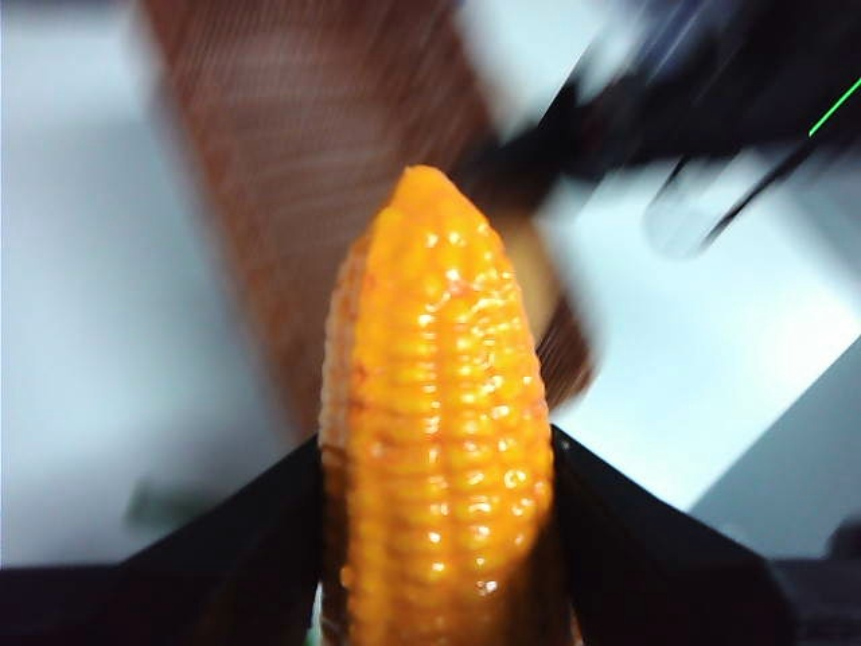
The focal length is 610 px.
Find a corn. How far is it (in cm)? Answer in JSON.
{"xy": [440, 551], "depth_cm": 9.4}
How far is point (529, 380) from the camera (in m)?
0.110
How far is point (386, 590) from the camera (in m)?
0.094
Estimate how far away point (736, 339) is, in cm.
65.8
